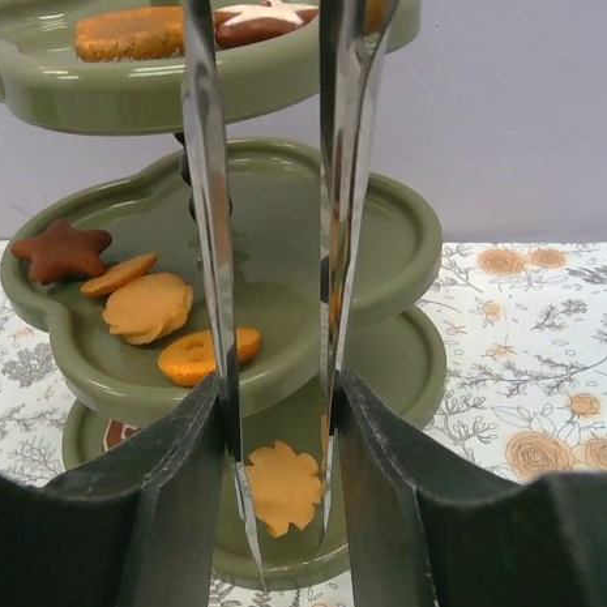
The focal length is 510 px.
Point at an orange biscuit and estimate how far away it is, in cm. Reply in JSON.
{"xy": [128, 270], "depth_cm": 25.7}
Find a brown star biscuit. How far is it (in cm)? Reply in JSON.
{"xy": [59, 253], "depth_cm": 27.3}
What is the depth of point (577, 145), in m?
0.42
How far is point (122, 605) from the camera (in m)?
0.06
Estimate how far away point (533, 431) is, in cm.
33.2
